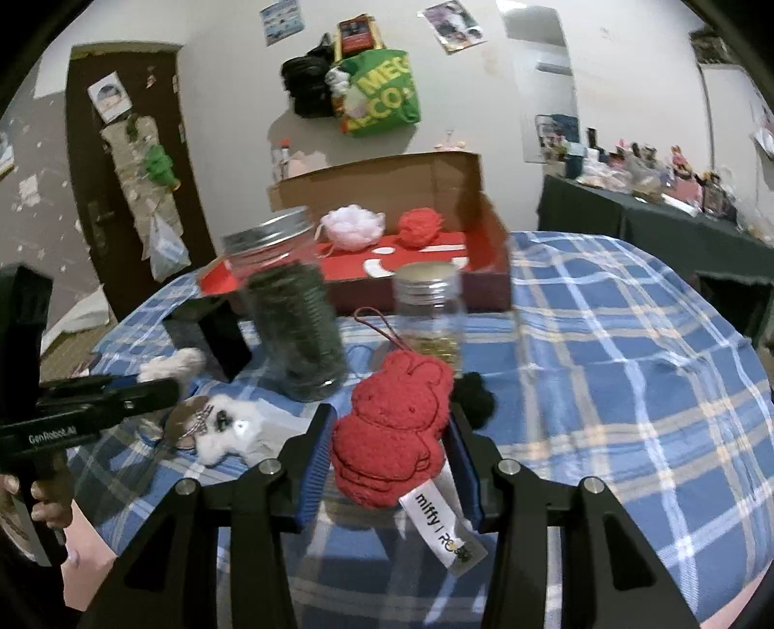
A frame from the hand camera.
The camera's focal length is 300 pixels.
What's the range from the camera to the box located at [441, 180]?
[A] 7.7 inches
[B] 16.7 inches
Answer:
B
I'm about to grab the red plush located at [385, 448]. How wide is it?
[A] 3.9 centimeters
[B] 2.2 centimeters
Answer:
A
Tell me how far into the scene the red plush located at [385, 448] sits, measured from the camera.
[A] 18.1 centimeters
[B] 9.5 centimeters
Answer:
B
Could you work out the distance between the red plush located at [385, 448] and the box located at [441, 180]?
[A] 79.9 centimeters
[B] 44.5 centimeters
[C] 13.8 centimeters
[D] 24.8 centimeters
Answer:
B
